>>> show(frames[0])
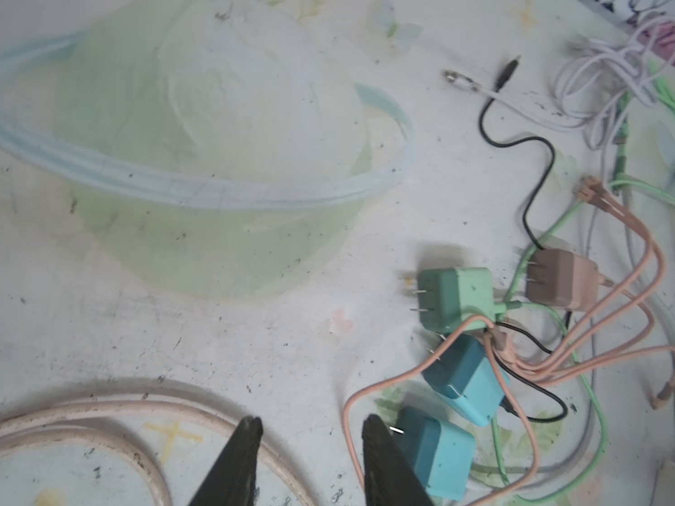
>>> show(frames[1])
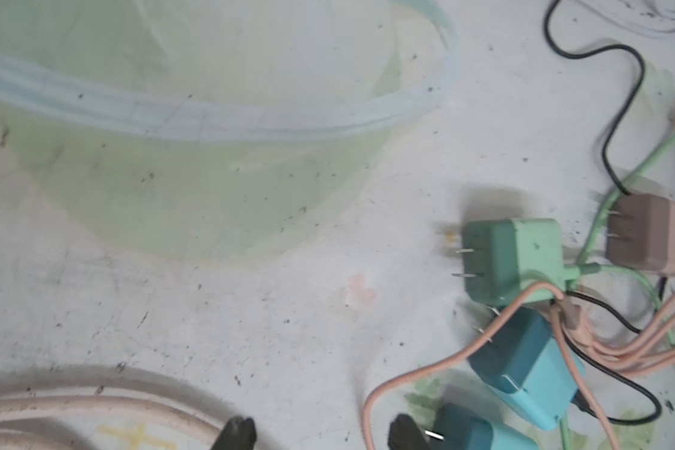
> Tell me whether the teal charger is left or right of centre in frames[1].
right
